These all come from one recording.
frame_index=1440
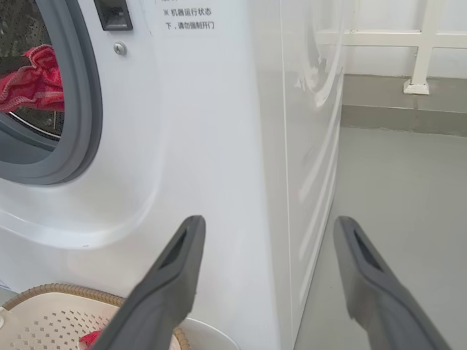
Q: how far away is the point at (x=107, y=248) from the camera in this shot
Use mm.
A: 351 millimetres.
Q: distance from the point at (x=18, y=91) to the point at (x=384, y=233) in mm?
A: 617 millimetres.
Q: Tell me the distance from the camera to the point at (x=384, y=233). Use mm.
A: 621 millimetres.
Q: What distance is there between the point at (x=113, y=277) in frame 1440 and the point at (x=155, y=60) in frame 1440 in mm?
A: 289 millimetres.
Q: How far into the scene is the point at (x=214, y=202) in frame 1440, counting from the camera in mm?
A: 241 millimetres.
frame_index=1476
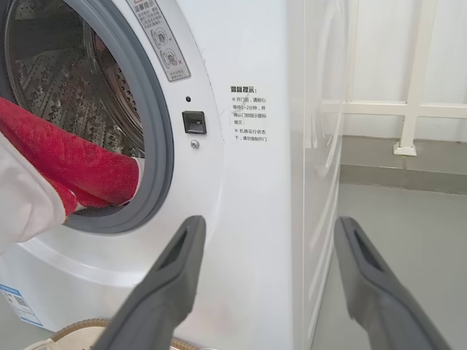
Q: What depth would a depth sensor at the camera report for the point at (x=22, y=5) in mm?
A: 455 millimetres.
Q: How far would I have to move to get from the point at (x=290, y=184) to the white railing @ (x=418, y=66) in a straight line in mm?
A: 865 millimetres.
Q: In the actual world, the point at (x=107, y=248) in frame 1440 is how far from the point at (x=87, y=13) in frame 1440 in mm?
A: 232 millimetres.
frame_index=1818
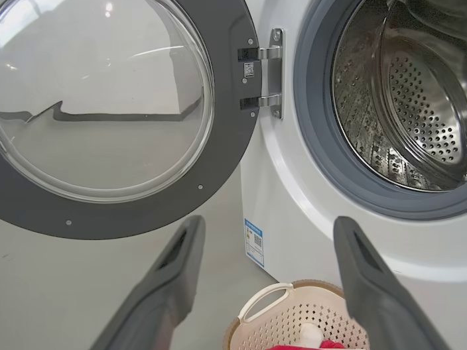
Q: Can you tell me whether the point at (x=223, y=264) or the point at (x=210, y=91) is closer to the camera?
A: The point at (x=210, y=91).
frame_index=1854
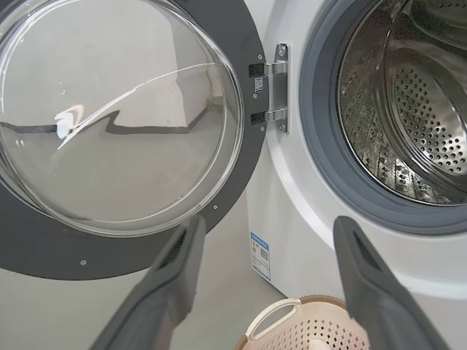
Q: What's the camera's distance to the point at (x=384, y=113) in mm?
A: 694 millimetres.
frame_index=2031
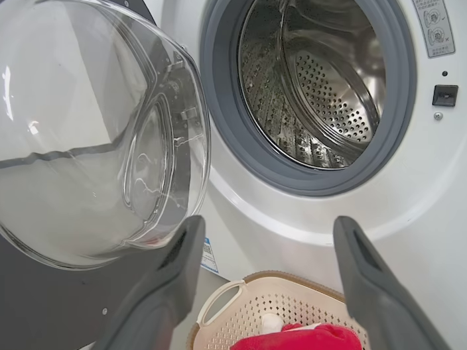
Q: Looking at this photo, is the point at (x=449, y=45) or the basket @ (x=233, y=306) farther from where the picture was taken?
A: The basket @ (x=233, y=306).
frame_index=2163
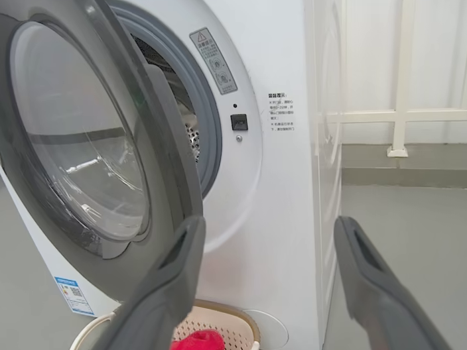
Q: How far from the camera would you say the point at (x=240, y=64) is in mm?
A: 399 millimetres.
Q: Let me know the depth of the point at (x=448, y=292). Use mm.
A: 673 millimetres.
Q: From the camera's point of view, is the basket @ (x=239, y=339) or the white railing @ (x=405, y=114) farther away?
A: The white railing.
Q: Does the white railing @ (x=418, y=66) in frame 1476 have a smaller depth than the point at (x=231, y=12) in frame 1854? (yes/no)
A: No.
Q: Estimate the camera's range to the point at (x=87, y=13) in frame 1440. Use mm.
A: 209 millimetres.
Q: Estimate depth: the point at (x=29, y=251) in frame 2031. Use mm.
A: 283 millimetres.
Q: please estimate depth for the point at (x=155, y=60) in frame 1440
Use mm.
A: 188 millimetres.
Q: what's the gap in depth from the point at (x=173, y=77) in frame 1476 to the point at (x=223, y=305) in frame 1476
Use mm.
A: 95 millimetres.
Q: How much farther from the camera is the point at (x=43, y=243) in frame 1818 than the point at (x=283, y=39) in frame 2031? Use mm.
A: 181 millimetres.
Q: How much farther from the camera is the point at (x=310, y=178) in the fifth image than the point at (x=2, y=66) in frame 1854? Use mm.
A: 133 millimetres.
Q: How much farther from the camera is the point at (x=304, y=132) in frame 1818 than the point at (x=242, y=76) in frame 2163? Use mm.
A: 120 millimetres.
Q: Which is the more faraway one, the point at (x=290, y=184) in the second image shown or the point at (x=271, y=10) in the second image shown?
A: The point at (x=290, y=184) in the second image shown.
